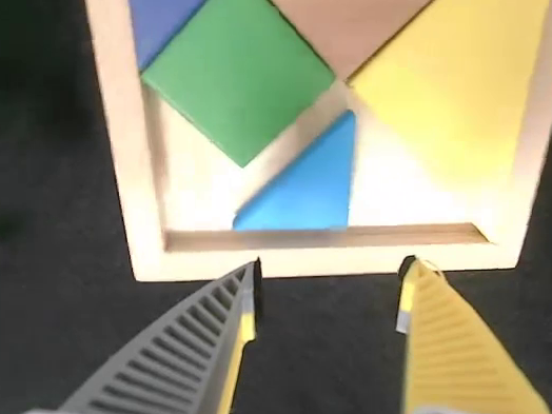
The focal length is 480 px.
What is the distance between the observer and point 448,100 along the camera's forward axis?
133 mm

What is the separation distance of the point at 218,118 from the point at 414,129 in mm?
56

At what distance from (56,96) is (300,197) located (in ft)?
0.24

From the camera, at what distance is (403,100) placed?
0.433 feet

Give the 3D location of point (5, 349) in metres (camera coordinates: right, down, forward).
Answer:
(-0.093, 0.049, 0.167)

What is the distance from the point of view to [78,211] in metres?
0.14

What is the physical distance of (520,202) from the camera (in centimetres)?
15.0

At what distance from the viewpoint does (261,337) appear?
6.70 inches

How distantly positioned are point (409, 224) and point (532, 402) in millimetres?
78

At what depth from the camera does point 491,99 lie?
134mm

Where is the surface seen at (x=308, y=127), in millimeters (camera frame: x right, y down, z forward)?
(9, -23, 139)

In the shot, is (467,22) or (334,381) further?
(334,381)

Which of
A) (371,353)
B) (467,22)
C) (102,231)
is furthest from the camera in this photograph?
(371,353)

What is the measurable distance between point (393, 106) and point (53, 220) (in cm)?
10.5

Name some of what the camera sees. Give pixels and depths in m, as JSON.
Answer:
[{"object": "green square", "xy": [238, 66], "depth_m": 0.126}, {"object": "brown triangle", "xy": [349, 14], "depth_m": 0.122}, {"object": "light blue triangle", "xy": [307, 181], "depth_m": 0.143}, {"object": "yellow triangle", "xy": [465, 73], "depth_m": 0.130}]

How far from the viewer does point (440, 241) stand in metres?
0.15

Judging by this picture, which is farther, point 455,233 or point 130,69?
point 455,233

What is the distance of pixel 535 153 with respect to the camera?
14.2 centimetres
